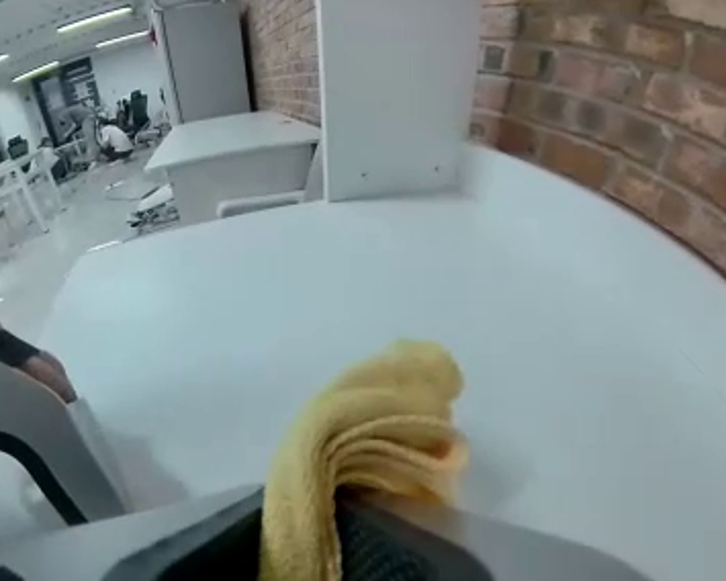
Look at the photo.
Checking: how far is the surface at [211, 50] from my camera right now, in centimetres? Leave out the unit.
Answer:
161.0
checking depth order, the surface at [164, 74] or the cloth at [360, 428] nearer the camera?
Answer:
cloth at [360, 428]
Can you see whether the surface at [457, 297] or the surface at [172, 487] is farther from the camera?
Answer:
surface at [457, 297]
